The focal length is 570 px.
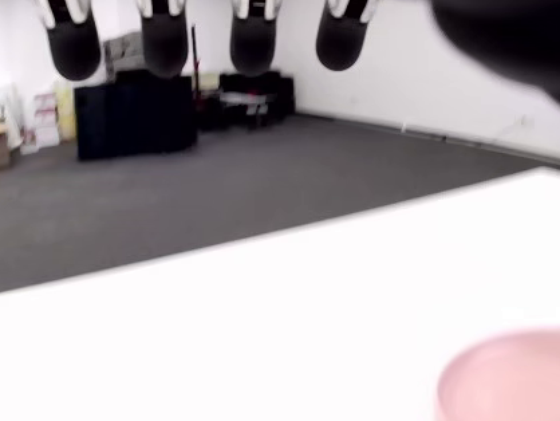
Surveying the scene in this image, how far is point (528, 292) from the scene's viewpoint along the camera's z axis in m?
0.527

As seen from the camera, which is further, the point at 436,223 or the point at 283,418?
the point at 436,223

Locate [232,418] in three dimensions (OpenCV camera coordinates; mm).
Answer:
(-32, 147, 375)

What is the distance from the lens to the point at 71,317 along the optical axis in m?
0.540

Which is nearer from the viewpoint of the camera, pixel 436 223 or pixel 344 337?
pixel 344 337

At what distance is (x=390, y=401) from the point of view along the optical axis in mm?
380

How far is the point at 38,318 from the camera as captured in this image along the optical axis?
538 mm

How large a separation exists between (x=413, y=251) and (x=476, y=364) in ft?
0.936

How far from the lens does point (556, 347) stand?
0.394m

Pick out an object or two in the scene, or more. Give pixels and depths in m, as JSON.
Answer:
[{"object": "plate", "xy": [553, 406], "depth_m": 0.328}]

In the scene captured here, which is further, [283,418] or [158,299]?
[158,299]

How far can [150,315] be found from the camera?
21.27 inches

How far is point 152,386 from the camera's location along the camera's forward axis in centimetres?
41.7

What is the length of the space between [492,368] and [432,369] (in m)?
0.051

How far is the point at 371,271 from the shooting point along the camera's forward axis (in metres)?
0.620

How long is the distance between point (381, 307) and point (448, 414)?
0.666 ft

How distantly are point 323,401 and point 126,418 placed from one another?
0.144 meters

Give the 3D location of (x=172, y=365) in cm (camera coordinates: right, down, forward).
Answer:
(-8.9, 12.9, 44.9)
